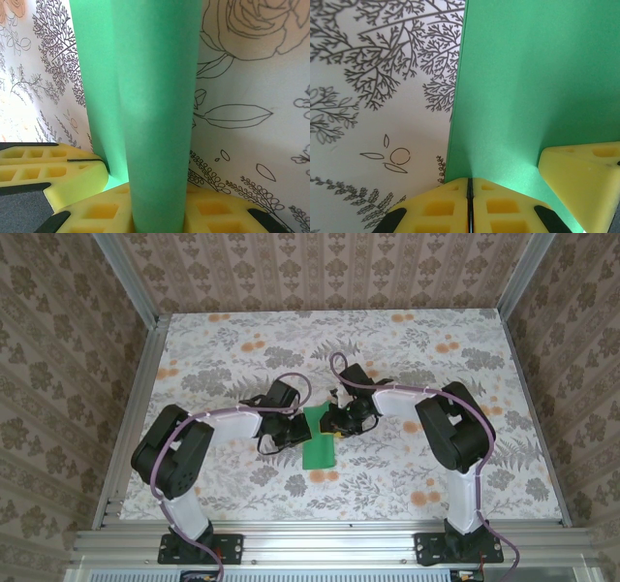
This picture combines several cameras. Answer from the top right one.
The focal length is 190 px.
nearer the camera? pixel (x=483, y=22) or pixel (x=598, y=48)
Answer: Pixel (x=483, y=22)
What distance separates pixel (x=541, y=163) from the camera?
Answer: 10.0 cm
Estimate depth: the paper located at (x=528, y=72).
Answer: 8.5 cm
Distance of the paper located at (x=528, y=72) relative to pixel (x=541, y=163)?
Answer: 4.9 cm
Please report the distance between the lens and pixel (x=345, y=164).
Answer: 6.2 cm
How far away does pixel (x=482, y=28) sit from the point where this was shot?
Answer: 7.1 cm
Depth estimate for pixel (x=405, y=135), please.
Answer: 7.0 cm
